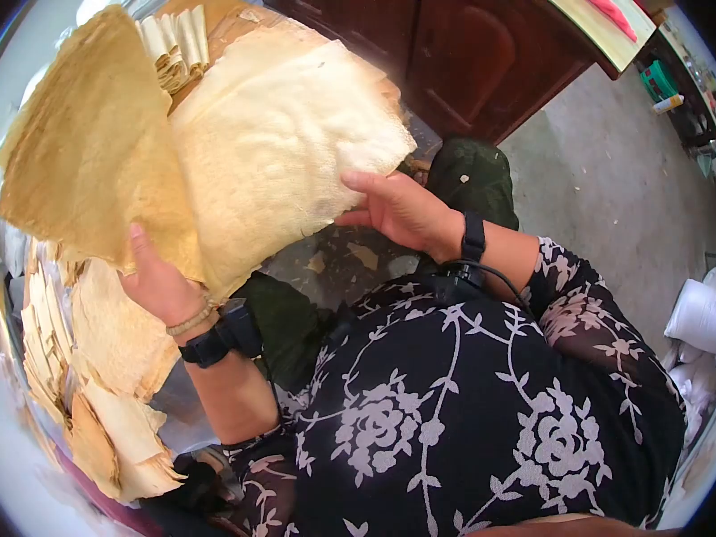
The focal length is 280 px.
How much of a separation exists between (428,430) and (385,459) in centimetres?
3.9

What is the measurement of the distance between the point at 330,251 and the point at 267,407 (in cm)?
62.7

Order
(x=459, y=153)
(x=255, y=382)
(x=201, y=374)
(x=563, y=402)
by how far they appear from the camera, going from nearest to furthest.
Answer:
(x=563, y=402) < (x=201, y=374) < (x=255, y=382) < (x=459, y=153)

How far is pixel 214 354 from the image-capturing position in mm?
276

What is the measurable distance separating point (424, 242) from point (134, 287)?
32.3cm

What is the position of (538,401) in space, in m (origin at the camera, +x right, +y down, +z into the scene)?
(0.127, 0.093, 0.145)

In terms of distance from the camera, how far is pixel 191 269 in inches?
11.59

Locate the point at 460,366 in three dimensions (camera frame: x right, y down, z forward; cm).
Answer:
(8.5, 8.0, 20.5)

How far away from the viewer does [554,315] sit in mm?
250

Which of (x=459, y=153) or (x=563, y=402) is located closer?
(x=563, y=402)

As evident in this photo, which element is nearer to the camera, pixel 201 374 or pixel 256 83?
pixel 201 374

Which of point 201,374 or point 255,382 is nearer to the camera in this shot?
point 201,374

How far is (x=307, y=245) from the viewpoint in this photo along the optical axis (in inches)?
34.45

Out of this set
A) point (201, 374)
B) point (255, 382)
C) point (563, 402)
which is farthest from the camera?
point (255, 382)

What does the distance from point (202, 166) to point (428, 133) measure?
68.3 cm

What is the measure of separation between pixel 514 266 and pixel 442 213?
0.104m

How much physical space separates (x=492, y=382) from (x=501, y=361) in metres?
0.020

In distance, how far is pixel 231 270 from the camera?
0.352 m

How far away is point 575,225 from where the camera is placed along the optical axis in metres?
0.886

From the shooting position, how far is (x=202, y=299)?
0.283 meters

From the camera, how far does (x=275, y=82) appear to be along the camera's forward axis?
1.086 feet

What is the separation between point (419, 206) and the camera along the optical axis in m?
0.281

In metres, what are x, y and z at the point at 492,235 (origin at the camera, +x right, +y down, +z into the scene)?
(0.150, -0.038, 0.281)
